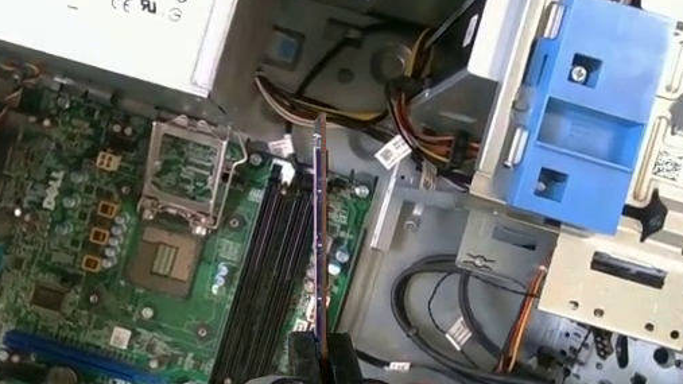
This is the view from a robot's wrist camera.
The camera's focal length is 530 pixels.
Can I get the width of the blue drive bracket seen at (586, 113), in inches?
1.8 inches

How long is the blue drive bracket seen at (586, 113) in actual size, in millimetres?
81 millimetres

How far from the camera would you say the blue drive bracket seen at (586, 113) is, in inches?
7.7 inches

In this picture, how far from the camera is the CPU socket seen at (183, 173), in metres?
0.347 metres

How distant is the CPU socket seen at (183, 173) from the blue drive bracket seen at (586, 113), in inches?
9.2 inches

